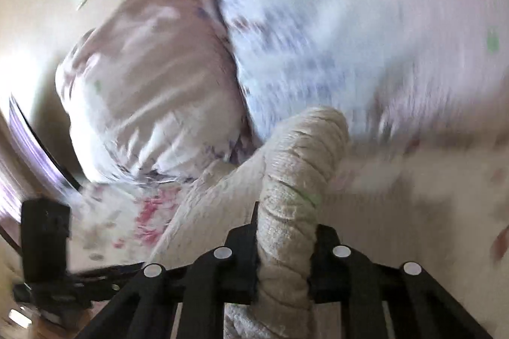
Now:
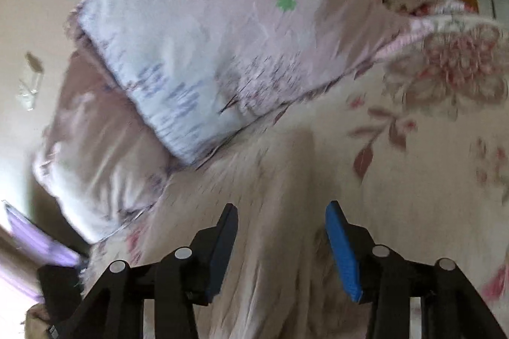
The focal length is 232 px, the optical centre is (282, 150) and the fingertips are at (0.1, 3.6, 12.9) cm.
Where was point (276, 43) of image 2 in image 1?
[464, 78]
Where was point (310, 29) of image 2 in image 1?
[496, 83]
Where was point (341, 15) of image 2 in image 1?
out of view
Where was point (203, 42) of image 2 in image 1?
[394, 27]
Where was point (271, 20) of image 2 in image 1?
[474, 50]
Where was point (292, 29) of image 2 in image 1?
[484, 73]
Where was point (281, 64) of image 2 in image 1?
[454, 100]
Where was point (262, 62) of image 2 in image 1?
[440, 88]
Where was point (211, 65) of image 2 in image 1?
[387, 60]
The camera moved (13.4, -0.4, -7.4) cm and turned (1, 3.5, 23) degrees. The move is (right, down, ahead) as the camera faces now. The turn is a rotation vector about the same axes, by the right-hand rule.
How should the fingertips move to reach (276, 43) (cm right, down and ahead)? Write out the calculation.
In image 1: (464, 78)
Lens distortion: too large to triangulate
Estimated depth ≈ 25.1 cm
Right of the camera ≈ -0.7 cm
Down from the camera ≈ -12.5 cm
From the fingertips = (right, down, depth) - fingertips = (-0.7, -12.5, 25.1) - (0.1, 3.6, 12.9) = (-0.8, -16.1, 12.2) cm
Is that point where the fingertips would close? no
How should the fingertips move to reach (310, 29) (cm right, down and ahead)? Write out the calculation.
In image 1: (496, 83)
Lens distortion: too large to triangulate
Estimated depth ≈ 23.9 cm
Right of the camera ≈ 3.2 cm
Down from the camera ≈ -13.8 cm
From the fingertips = (right, down, depth) - fingertips = (3.2, -13.8, 23.9) - (0.1, 3.6, 12.9) = (3.1, -17.4, 11.0) cm
Is that point where the fingertips would close? no
